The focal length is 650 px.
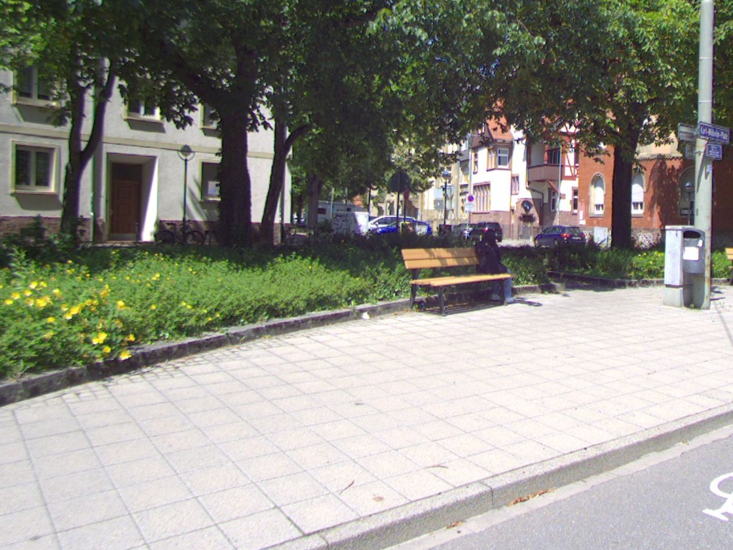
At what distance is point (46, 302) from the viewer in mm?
5447

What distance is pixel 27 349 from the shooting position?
5.06 metres

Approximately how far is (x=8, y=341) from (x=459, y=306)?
5744 mm

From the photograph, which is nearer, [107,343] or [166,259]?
[107,343]

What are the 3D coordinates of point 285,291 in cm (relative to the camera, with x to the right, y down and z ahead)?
(-90, 17, 767)

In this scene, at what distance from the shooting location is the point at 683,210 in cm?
3384

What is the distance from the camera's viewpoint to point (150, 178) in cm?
2758

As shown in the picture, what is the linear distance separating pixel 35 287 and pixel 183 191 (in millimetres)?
22606

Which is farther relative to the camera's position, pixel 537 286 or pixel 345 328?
pixel 537 286

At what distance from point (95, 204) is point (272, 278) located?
2041cm

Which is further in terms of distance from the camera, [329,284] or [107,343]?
[329,284]

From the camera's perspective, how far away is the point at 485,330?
7.59 m

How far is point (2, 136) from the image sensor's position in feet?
78.6

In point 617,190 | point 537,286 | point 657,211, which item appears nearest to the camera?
point 537,286

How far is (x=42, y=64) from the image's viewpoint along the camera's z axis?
46.4 feet

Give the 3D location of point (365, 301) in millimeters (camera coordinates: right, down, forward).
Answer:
(17, 326, 8731)

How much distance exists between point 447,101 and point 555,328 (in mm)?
10705

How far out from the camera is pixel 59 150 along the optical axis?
25171 millimetres

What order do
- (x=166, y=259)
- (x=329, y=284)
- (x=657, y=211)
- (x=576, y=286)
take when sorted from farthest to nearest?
(x=657, y=211) → (x=576, y=286) → (x=166, y=259) → (x=329, y=284)

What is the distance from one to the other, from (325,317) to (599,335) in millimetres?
3246

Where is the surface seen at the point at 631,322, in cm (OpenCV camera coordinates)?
(359, 63, 849)

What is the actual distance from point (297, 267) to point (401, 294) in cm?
153

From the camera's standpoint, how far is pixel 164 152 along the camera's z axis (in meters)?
27.6
